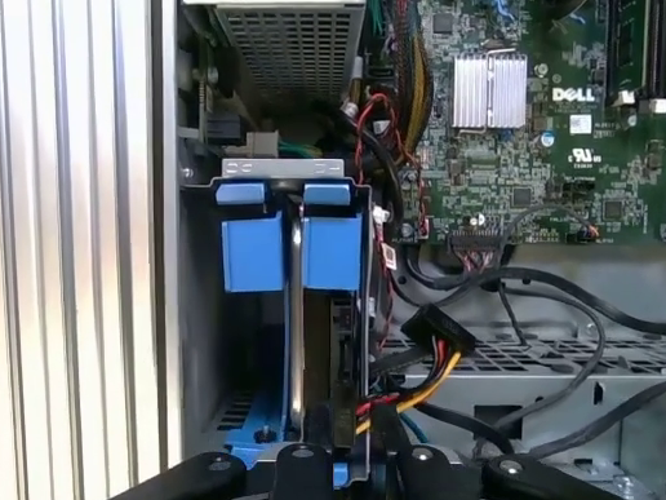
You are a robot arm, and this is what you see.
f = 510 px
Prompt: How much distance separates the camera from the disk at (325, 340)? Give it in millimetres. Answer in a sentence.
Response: As far as I can tell, the disk at (325, 340) is 195 mm from the camera.

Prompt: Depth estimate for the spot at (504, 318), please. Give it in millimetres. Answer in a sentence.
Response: The spot at (504, 318) sits 342 mm from the camera.

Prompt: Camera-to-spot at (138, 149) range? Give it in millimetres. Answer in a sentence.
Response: The spot at (138, 149) is at a depth of 342 mm.

